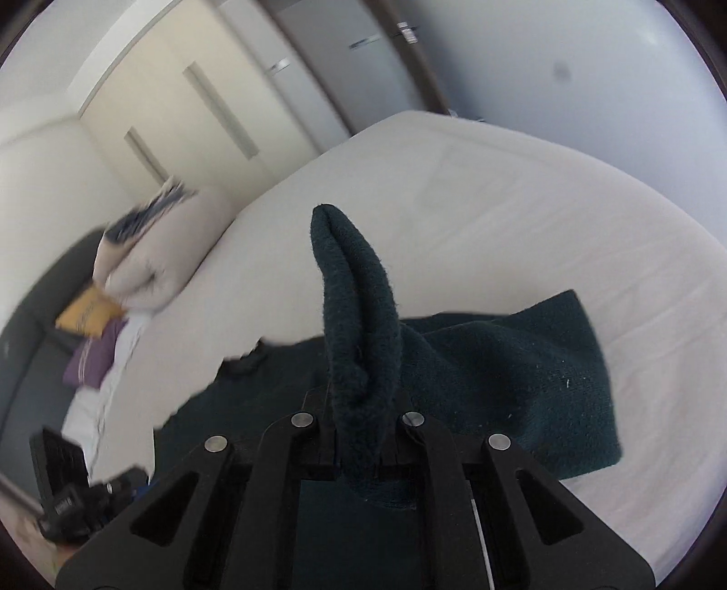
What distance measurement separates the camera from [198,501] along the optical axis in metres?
0.046
